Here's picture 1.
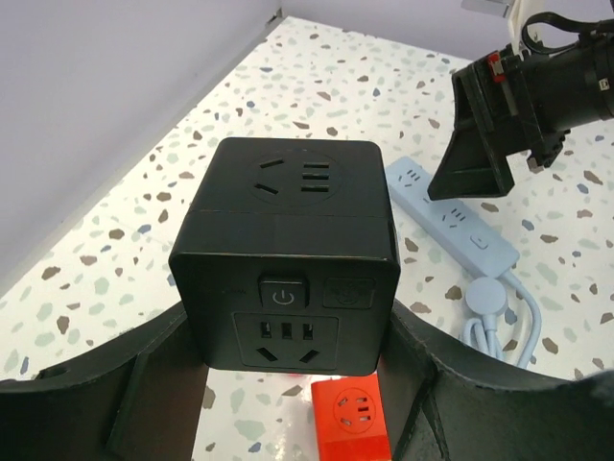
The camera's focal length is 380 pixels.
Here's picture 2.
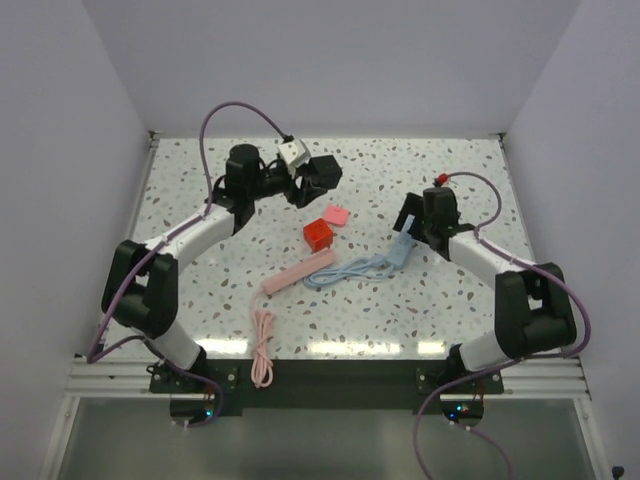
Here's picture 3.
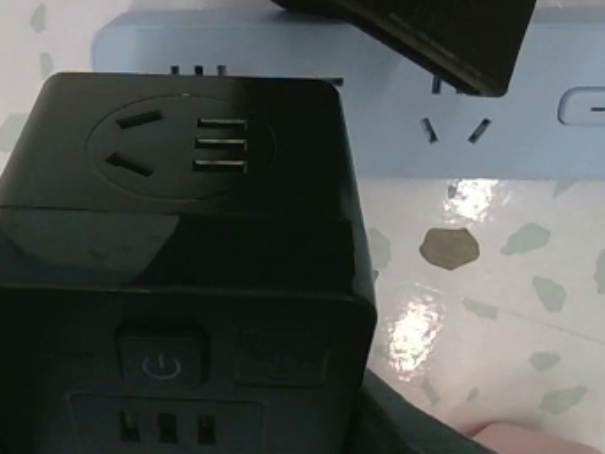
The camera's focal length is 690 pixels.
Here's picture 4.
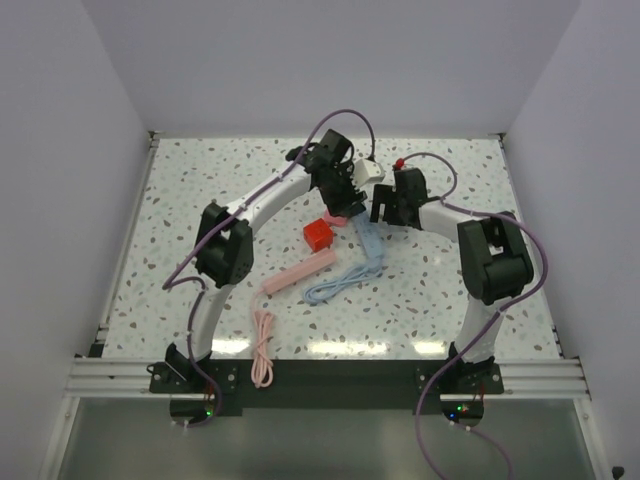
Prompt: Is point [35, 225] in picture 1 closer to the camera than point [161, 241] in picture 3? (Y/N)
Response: N.

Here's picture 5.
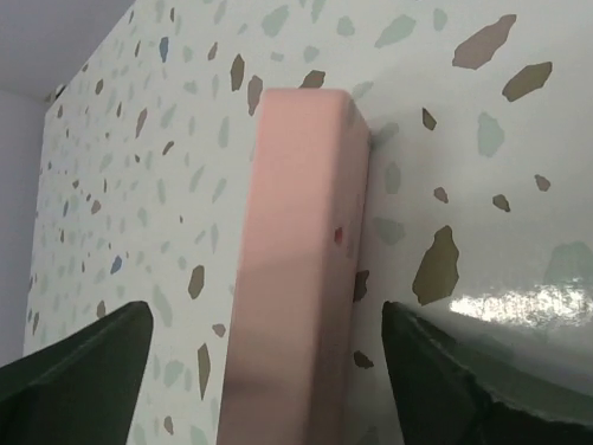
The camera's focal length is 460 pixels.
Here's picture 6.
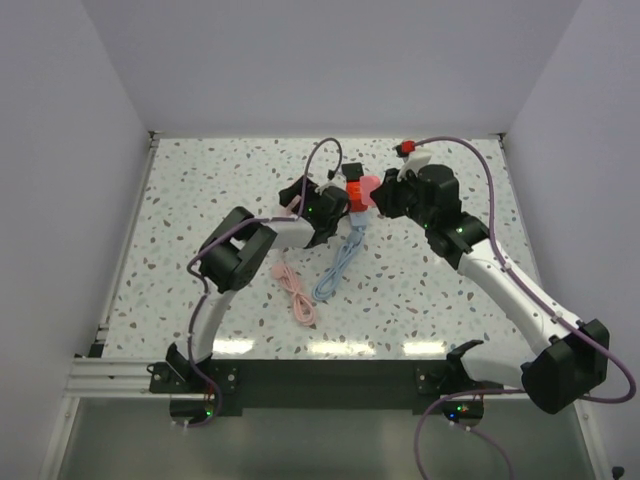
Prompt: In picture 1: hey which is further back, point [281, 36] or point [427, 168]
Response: point [281, 36]

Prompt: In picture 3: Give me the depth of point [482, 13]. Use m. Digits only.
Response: 0.133

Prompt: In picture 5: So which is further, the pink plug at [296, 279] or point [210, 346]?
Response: point [210, 346]

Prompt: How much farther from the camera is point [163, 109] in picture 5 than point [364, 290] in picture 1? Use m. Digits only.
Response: 0.208

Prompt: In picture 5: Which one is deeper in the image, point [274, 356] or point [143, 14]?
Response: point [143, 14]

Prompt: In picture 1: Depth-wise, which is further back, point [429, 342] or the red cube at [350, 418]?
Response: red cube at [350, 418]

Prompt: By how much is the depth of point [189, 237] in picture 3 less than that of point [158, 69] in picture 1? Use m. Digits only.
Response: 0.424

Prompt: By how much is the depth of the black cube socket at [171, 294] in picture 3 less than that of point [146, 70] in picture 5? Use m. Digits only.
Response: 0.248

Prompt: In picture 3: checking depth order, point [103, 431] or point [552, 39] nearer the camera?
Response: point [103, 431]

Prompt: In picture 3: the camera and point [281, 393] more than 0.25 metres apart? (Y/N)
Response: N.

